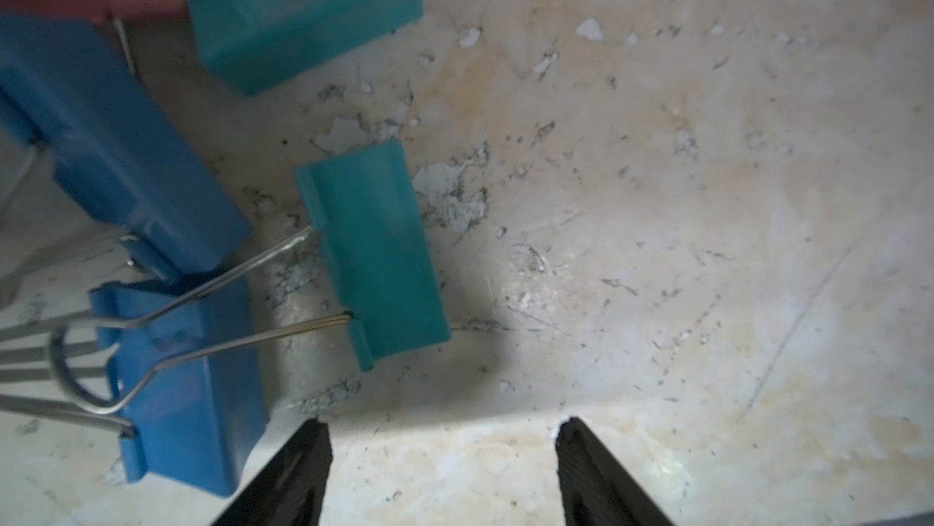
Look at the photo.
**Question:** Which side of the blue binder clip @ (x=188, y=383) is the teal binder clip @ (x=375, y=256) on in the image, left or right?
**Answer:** right

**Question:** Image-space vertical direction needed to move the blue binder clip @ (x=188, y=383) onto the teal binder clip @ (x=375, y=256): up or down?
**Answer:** up

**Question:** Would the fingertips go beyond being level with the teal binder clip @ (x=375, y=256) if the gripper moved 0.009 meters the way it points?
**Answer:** no

